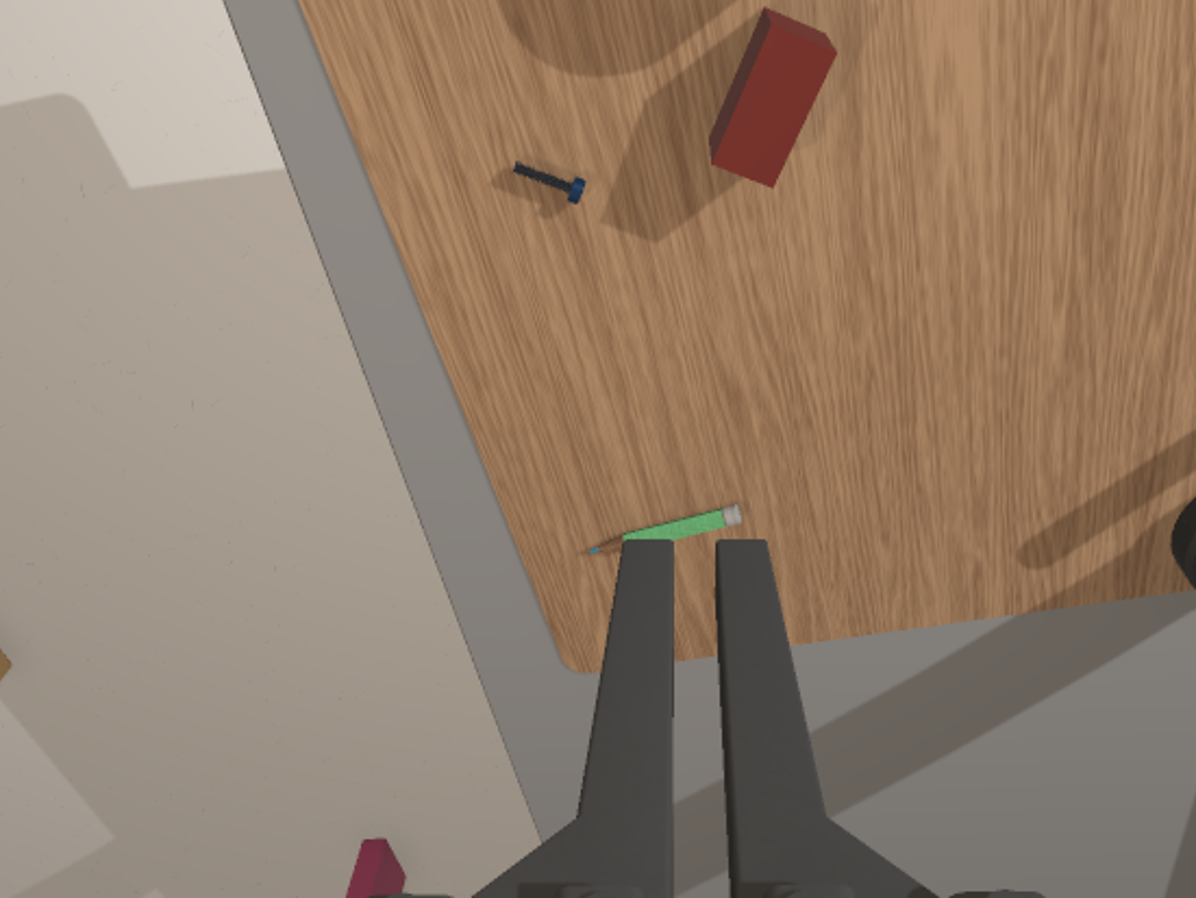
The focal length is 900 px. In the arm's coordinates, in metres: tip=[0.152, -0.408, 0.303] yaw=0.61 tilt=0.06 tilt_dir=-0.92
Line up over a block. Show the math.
Block: pixel (770, 96)
Spot straight below the gripper: (681, 36)
Error right in the picture ≈ 0.034 m
Error up in the picture ≈ -0.015 m
Picture right, in the arm's axes = (cos(yaw), sin(yaw)) = (cos(0.61), sin(0.61)) = (0.820, 0.573)
Picture up, in the arm's axes = (-sin(yaw), cos(yaw)) = (-0.573, 0.820)
Move = error right × picture right + error up × picture up = 0.034 × (0.820, 0.573) + (-0.015) × (-0.573, 0.820) = (0.036, 0.007) m
New position = tip + move = (0.152, -0.408) + (0.036, 0.007) = (0.188, -0.401) m
Distance to move = √(0.036² + 0.007²) = 0.037 m
Lined up already (within 0.02 m)? 0.037 ≥ 0.02, so no
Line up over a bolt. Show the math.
Bolt: pixel (553, 181)
Spot straight below the gripper: (681, 36)
Error right in the picture ≈ -0.056 m
Error up in the picture ≈ -0.057 m
Picture right, in the arm's axes = (cos(yaw), sin(yaw)) = (cos(0.61), sin(0.61)) = (0.820, 0.573)
Picture up, in the arm's axes = (-sin(yaw), cos(yaw)) = (-0.573, 0.820)
Move = error right × picture right + error up × picture up = -0.056 × (0.820, 0.573) + (-0.057) × (-0.573, 0.820) = (-0.013, -0.079) m
New position = tip + move = (0.152, -0.408) + (-0.013, -0.079) = (0.139, -0.487) m
Distance to move = √((-0.013)² + (-0.079)²) = 0.080 m
Lined up already (within 0.02 m)? 0.080 ≥ 0.02, so no
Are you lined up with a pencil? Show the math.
Pencil: pixel (679, 527)
Spot straight below the gripper: (681, 36)
Error right in the picture ≈ -0.003 m
Error up in the picture ≈ -0.255 m
Picture right, in the arm's axes = (cos(yaw), sin(yaw)) = (cos(0.61), sin(0.61)) = (0.820, 0.573)
Picture up, in the arm's axes = (-sin(yaw), cos(yaw)) = (-0.573, 0.820)
Move = error right × picture right + error up × picture up = -0.003 × (0.820, 0.573) + (-0.255) × (-0.573, 0.820) = (0.144, -0.211) m
New position = tip + move = (0.152, -0.408) + (0.144, -0.211) = (0.296, -0.619) m
Distance to move = √(0.144² + (-0.211)²) = 0.255 m
Lined up (within 0.02 m)? 0.255 ≥ 0.02, so no
